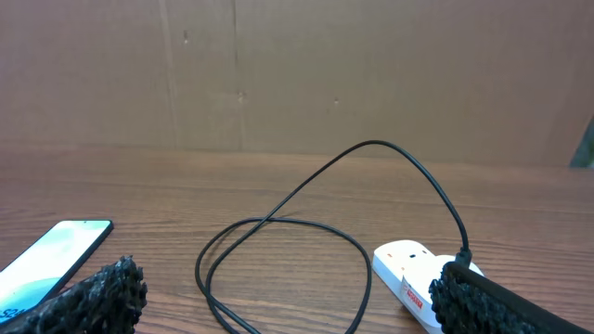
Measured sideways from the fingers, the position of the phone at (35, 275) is 0.280 metres to the left.
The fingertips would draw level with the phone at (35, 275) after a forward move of 0.170 metres.
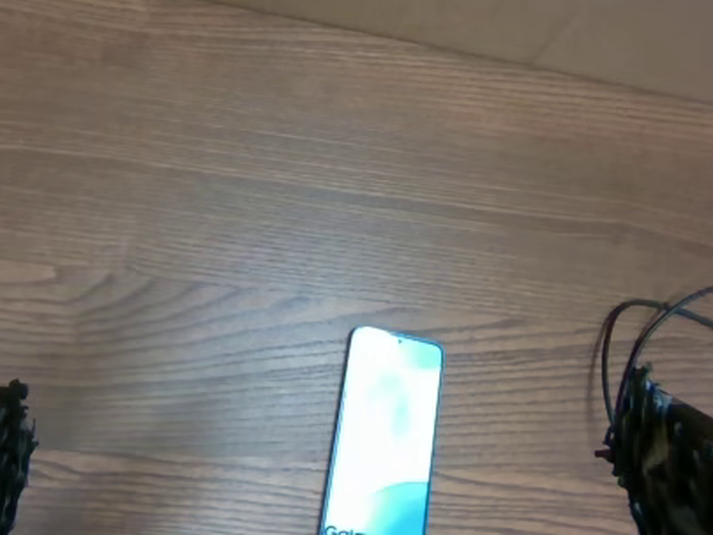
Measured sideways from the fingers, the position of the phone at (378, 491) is 0.051 metres to the right.
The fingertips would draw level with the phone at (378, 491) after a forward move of 0.209 metres.
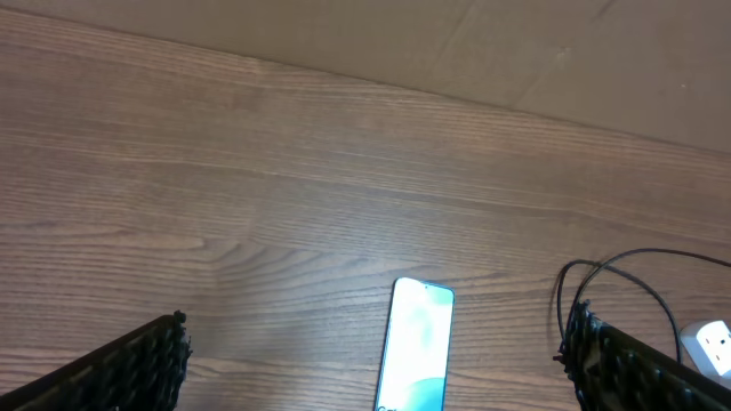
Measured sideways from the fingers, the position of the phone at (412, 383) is 0.051 metres to the right.
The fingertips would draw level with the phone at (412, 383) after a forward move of 0.209 metres.
